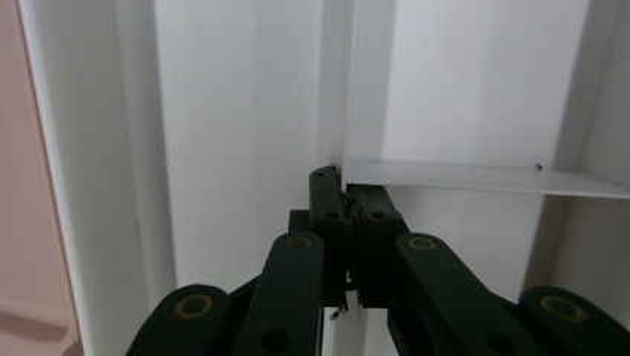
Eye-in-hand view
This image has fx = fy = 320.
Input: How far away does the white divided tray at pixel (238,111) sit from the point where this was shot? (Unit: inches)
Output: 7 inches
Input: Distance between the white divided tray at pixel (238,111) and pixel (409,111) please
(Unit: inches)
Output: 3 inches
Input: Pixel (277,183) — depth? (Unit: inches)
Output: 7 inches
Input: What is the true 3D distance from pixel (277,183) to pixel (418,258)? (Unit: inches)
Output: 5 inches
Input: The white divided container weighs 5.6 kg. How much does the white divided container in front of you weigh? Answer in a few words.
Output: 5.6 kg
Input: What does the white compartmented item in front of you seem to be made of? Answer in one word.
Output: Plastic
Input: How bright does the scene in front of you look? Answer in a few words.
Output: Fairly dim
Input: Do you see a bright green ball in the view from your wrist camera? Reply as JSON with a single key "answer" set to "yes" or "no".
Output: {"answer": "no"}
